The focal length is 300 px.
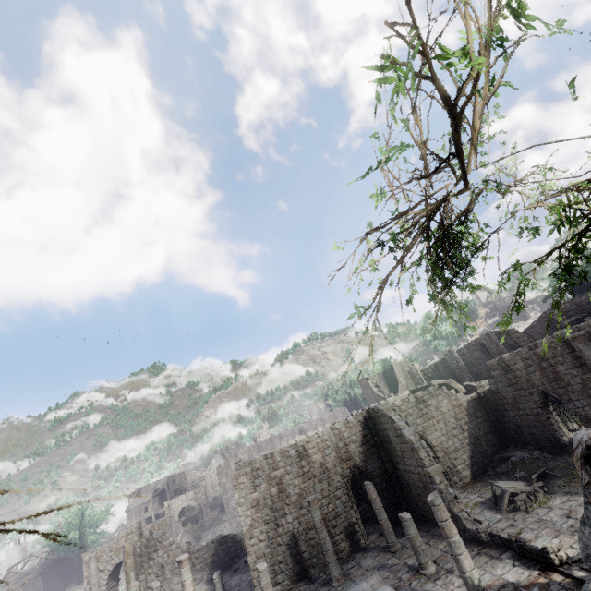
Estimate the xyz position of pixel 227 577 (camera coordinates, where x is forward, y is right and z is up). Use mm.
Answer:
(21922, -5035, -20929)

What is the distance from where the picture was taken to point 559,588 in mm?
9492

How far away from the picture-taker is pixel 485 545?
13.3 metres

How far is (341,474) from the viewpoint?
19969 mm

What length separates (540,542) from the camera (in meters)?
10.8

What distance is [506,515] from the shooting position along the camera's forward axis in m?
15.1

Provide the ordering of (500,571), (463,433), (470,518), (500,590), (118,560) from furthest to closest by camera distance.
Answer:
(118,560) > (463,433) > (470,518) > (500,571) > (500,590)

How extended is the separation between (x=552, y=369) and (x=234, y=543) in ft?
90.0

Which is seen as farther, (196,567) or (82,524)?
(82,524)

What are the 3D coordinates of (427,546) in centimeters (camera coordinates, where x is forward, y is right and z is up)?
(1522, 678, -1291)

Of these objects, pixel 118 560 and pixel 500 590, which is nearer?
pixel 500 590

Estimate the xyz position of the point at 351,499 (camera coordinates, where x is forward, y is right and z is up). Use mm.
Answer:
(19328, 3654, -13318)

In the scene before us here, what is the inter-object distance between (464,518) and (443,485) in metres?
1.52

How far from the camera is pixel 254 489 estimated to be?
1848 cm

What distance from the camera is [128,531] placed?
24.1m

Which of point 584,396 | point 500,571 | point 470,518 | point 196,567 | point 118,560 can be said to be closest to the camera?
point 500,571

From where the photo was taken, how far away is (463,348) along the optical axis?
3231 centimetres

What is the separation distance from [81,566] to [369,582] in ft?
258

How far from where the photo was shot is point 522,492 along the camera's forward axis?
16.6m

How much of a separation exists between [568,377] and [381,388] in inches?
1239

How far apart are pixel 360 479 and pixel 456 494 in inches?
305

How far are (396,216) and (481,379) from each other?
1401 inches

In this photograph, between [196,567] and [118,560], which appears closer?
[196,567]
